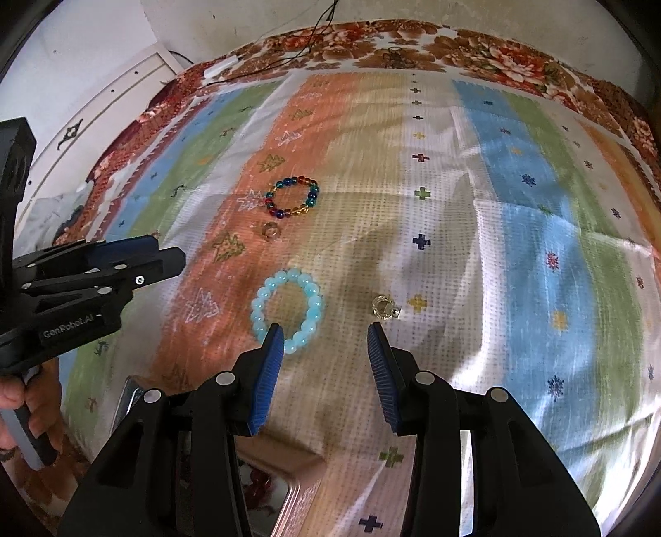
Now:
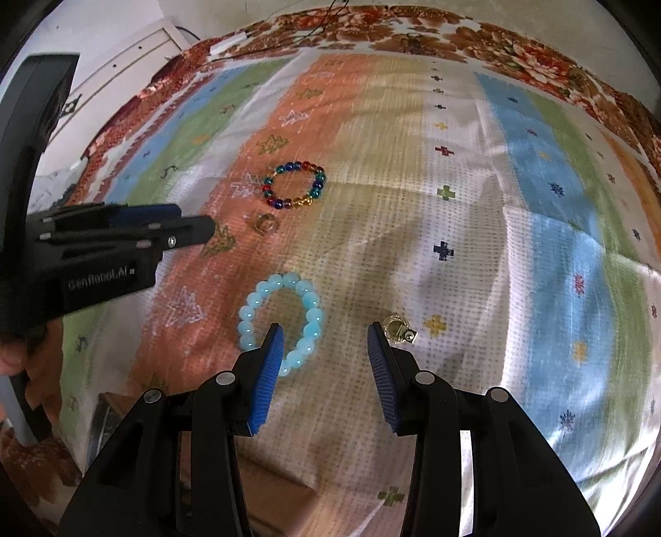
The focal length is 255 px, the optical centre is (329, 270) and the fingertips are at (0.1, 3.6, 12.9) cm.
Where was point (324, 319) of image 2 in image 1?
[323, 304]
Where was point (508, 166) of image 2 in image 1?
[481, 164]
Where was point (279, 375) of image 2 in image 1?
[287, 353]
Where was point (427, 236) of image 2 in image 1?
[406, 231]
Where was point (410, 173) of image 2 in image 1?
[391, 179]
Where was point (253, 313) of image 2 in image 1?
[262, 304]
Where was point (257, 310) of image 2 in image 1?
[267, 301]
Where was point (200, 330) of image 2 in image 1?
[217, 323]
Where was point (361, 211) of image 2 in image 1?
[350, 215]
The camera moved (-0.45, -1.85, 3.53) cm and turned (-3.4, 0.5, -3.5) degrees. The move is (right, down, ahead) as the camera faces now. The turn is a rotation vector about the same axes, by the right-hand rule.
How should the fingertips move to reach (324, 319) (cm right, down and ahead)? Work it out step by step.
Match in image 1: (323, 304)
Lens distortion: small
With the camera's turn undone = (323, 304) rotated by (3.4, -0.5, 3.5) degrees = (319, 288)
Disparity in y = 288 - 319 = -31 px
Pixels from centre = 288 - 270 = 18 px
Depth = (focal length * move down - pixels from centre * move ahead) / disparity = (255 * (-1.85) - 18 * 3.53) / (-31) = (-471.75 - 63.54) / (-31) = -535.29 / (-31) = 17.3 cm
Right of the camera = (x - centre x) * depth / focal length = (324 - 329) * 17.3 / 255 = -0.3 cm
Down from the camera = (y - centre y) * depth / focal length = (319 - 270) * 17.3 / 255 = 3.3 cm
Offset = (right, down, depth) - fingertips = (-0.3, 3.3, 17.3) - (0.1, 3.6, 12.9) = (-0.4, -0.3, 4.4) cm
If I closed now, would that point be between the fingertips? no
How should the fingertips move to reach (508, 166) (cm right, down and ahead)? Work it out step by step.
Match in image 1: (481, 164)
Lens distortion: too large to triangulate
Estimated depth ~ 20.5 cm
Right of the camera ~ 19.1 cm
Down from the camera ~ -11.2 cm
Offset = (right, down, depth) - fingertips = (19.1, -11.2, 20.5) - (0.1, 3.6, 12.9) = (19.0, -14.8, 7.6) cm
If I closed now, would that point be between the fingertips? no
